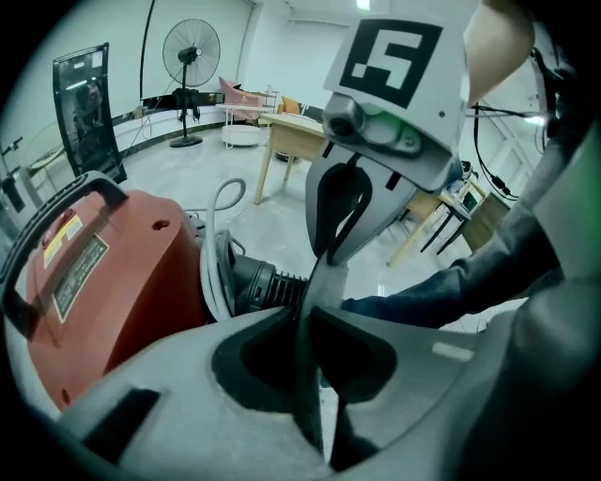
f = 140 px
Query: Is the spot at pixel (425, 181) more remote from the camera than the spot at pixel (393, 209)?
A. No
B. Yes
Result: A. No
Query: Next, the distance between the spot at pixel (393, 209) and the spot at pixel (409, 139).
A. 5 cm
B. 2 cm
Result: A. 5 cm
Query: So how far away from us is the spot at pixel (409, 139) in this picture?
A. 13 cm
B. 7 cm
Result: B. 7 cm
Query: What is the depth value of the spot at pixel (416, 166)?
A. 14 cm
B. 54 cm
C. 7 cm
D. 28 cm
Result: C. 7 cm
